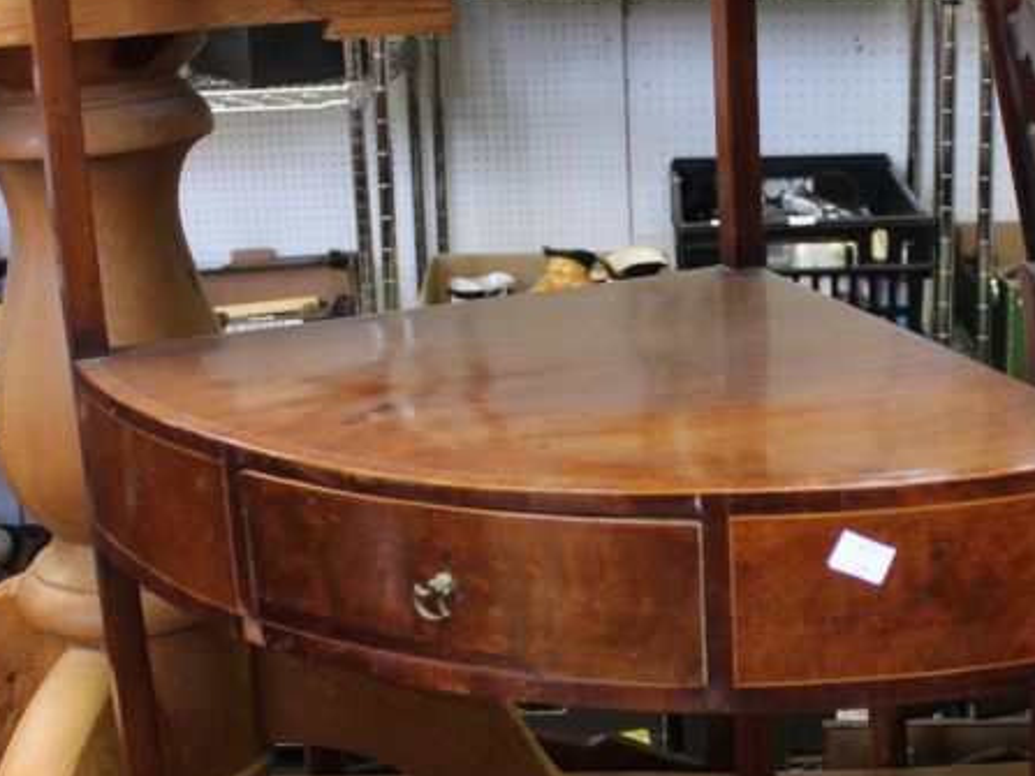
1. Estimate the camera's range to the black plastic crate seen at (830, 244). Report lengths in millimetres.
Roughly 3089 millimetres from the viewpoint.
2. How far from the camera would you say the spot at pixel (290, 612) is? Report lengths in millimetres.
Roughly 1531 millimetres.
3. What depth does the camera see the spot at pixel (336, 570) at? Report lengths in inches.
59.3 inches.
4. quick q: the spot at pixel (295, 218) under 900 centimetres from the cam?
yes
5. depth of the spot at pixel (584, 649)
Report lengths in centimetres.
The depth is 146.8 centimetres.
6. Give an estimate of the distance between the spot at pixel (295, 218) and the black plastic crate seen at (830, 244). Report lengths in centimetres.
Around 88.6 centimetres.
